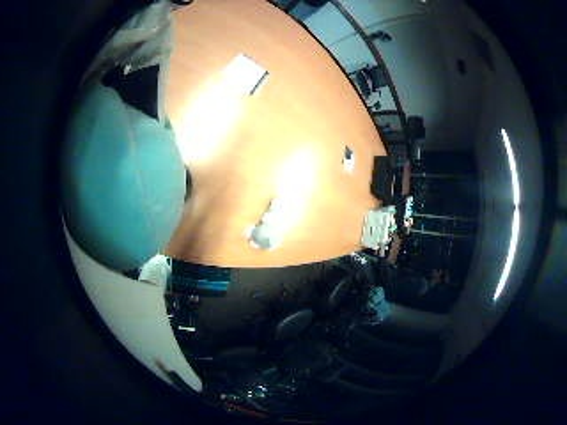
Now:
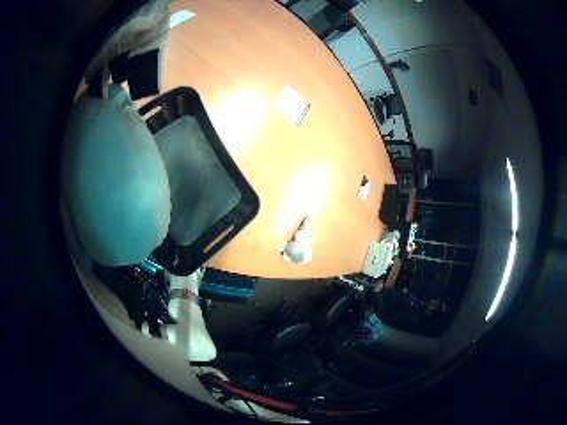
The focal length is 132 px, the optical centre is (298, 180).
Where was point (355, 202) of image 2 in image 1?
[339, 178]
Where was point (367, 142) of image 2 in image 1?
[349, 114]
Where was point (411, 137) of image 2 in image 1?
[400, 108]
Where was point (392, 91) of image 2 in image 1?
[375, 63]
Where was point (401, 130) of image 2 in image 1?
[388, 101]
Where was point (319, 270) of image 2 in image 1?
[301, 255]
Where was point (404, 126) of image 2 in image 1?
[392, 97]
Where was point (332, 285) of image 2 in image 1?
[331, 268]
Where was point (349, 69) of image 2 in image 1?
[328, 44]
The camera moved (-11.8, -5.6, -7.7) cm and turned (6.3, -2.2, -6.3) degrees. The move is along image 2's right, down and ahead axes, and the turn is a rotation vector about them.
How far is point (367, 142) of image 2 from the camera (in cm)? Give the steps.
In image 1: (349, 114)
Lens distortion: too large to triangulate
Depth ≈ 100.1 cm
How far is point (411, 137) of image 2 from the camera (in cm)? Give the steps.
In image 1: (400, 108)
Lens distortion: too large to triangulate
Depth ≈ 245.6 cm
